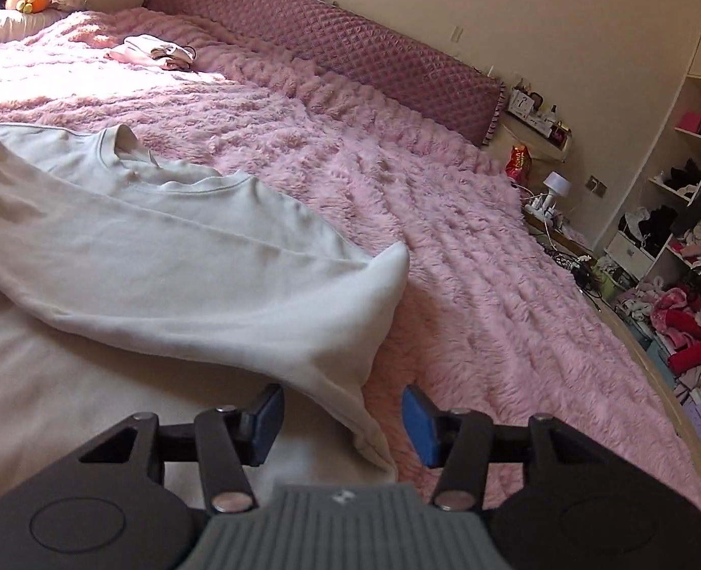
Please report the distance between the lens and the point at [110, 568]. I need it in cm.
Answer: The point at [110, 568] sits about 3.3 cm away.
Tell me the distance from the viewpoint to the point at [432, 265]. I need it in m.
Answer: The depth is 0.429 m.
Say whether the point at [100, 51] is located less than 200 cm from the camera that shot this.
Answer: yes
